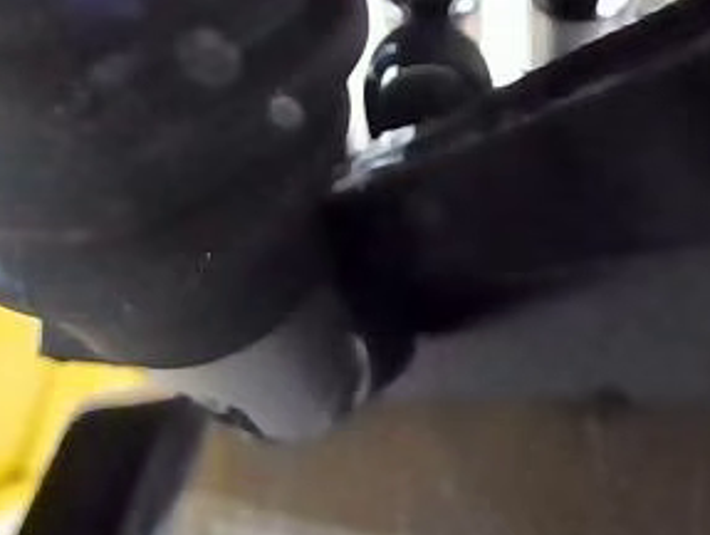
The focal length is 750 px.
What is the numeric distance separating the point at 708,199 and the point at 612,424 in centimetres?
2.8

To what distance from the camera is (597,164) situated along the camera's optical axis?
0.237 feet

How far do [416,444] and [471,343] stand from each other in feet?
0.063

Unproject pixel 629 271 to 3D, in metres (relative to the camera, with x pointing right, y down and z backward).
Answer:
(0.030, 0.000, -0.078)

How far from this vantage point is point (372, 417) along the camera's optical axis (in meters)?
0.113

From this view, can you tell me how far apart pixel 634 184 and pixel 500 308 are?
1.00 inches

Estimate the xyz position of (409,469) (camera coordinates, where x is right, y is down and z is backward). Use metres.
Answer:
(0.008, 0.029, -0.107)

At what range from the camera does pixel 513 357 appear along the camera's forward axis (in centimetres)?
9.1

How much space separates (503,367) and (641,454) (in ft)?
0.065

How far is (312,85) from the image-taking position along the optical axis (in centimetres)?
6.2

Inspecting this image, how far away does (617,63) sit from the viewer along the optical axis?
65 mm

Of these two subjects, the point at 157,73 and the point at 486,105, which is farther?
the point at 486,105

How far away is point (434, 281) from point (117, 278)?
4.0cm

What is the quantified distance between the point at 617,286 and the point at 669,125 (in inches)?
0.81

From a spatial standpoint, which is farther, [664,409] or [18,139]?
[664,409]

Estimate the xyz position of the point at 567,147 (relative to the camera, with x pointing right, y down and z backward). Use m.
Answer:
(0.022, -0.012, -0.073)

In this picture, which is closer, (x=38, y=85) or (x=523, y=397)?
(x=38, y=85)

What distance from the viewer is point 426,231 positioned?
0.295ft

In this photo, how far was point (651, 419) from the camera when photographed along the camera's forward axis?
0.078 m

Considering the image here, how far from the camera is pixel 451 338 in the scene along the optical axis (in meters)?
0.097

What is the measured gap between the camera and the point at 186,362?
0.257 feet
